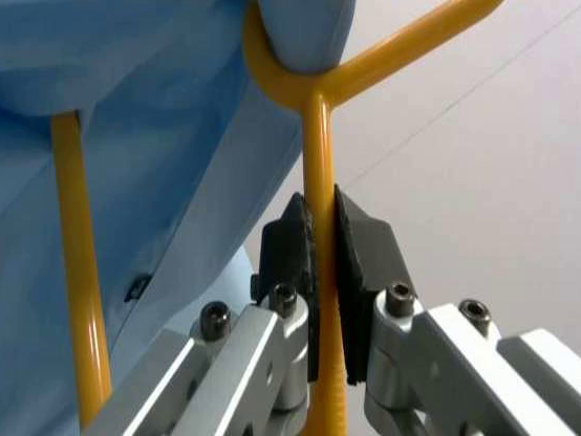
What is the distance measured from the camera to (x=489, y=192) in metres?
0.615

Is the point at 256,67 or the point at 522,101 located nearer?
the point at 256,67

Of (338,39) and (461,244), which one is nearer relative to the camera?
(338,39)

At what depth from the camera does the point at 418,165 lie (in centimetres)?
61.9

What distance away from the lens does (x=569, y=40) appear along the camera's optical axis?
60.6cm

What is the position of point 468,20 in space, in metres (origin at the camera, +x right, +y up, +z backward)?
(0.072, 0.060, -0.137)

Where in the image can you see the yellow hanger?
[317,144]

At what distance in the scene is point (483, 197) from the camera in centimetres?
61.7

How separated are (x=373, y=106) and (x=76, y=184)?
1.856 feet

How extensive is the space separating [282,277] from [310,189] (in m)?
0.038

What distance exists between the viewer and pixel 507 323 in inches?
23.10

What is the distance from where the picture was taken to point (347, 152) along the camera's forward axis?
2.057ft

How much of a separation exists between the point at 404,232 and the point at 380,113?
16.8 centimetres

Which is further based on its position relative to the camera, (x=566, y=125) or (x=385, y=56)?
(x=566, y=125)

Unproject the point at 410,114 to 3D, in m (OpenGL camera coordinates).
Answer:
(0.219, 0.141, -0.623)

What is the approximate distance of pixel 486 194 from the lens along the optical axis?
24.25 inches

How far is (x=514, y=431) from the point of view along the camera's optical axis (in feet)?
0.179
